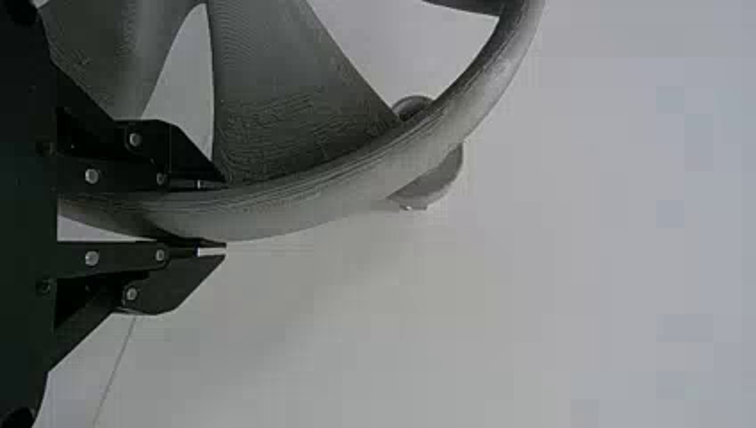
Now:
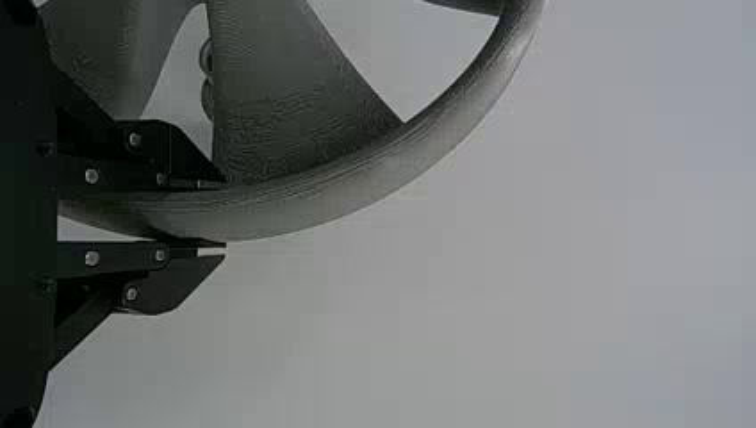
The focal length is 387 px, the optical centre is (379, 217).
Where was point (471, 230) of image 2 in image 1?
[620, 305]
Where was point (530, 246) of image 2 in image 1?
[685, 329]
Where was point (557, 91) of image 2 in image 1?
[721, 157]
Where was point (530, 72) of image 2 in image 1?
[690, 134]
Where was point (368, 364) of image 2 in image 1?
out of view
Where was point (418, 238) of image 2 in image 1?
[562, 308]
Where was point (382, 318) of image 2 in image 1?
[522, 391]
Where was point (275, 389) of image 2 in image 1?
out of view
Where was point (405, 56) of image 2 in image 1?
[552, 108]
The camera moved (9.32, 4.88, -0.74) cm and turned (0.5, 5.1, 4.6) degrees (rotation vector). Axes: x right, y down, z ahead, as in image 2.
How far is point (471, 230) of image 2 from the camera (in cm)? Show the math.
Same point in image 1: (620, 305)
Lens distortion: small
Without the rotation = (620, 305) rotated by (-0.5, -5.1, -4.6) degrees = (581, 287)
Parallax in x = 581 - 471 = 110 px
Pixels from centre = 581 - 379 = 202 px
Depth = (focal length * move right - pixels from centre * move ahead) / parallax = (387 * 9.32 - 202 * (-0.74)) / 110 = (3606.84 - (-149.48)) / 110 = 3756.32 / 110 = 34.1 cm
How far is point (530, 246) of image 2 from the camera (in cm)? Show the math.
Same point in image 1: (685, 329)
Lens distortion: small
Without the rotation = (685, 329) rotated by (-0.5, -5.1, -4.6) degrees = (641, 303)
Parallax in x = 641 - 530 = 111 px
Pixels from centre = 641 - 379 = 262 px
Depth = (focal length * move right - pixels from centre * move ahead) / parallax = (387 * 9.32 - 262 * (-0.74)) / 111 = (3606.84 - (-193.88)) / 111 = 3800.72 / 111 = 34.2 cm
